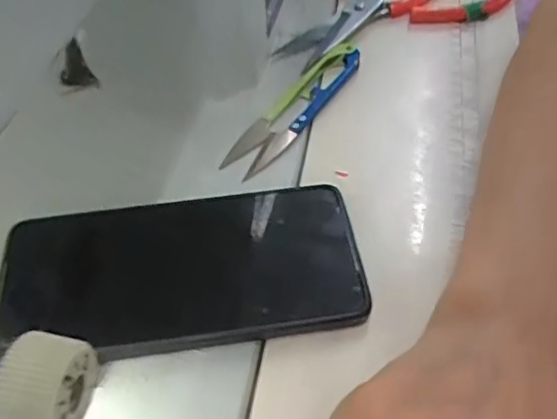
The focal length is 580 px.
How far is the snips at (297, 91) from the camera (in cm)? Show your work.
Edges: (222, 168), (349, 42)
Physical size ≈ 10.3 cm
Apparent size = √((349 - 222)² + (168 - 42)²) = 179 px
Depth = focal length × physical size / apparent size = 580 × 10.3 / 179 = 33.4 cm
